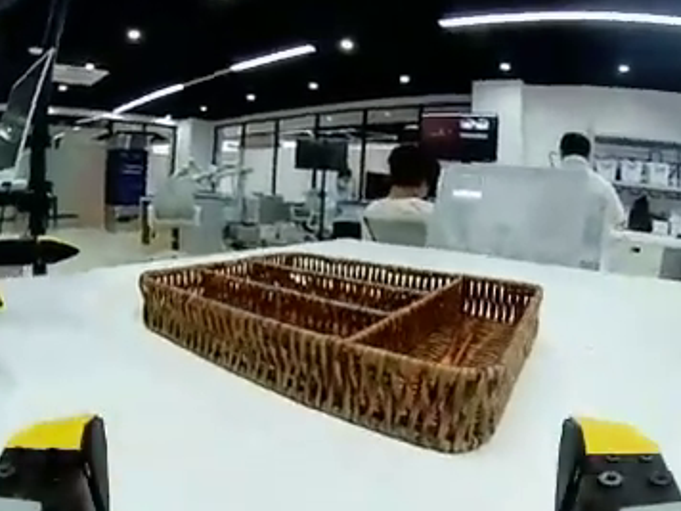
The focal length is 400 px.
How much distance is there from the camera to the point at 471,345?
351mm

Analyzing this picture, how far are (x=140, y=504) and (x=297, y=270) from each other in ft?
1.117

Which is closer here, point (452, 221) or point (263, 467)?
point (263, 467)

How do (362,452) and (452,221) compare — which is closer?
(362,452)

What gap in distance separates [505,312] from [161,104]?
574.6 centimetres

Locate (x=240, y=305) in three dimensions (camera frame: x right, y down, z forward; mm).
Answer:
(-103, 51, 404)

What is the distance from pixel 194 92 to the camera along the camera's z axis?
502.6 cm

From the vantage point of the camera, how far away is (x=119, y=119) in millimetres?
4798

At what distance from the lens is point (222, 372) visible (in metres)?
0.301

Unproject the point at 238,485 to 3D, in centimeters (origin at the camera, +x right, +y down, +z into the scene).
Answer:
(-5.0, 11.6, 17.5)

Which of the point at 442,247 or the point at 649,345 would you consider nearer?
the point at 649,345

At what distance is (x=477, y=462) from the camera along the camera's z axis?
201mm

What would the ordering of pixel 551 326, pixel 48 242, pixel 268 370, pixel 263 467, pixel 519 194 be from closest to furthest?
pixel 263 467, pixel 268 370, pixel 48 242, pixel 551 326, pixel 519 194

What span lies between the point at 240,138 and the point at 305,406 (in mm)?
5538

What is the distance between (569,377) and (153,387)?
338 millimetres

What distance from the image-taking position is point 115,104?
4737mm

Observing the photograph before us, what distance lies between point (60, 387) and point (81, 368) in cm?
3.7

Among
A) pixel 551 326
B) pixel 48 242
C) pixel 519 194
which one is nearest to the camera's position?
pixel 48 242

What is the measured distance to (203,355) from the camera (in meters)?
0.317

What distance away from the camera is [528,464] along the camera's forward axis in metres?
0.196

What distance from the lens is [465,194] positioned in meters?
1.108

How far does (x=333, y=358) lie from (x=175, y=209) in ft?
14.613

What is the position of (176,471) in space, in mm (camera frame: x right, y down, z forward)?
(-84, 114, 176)
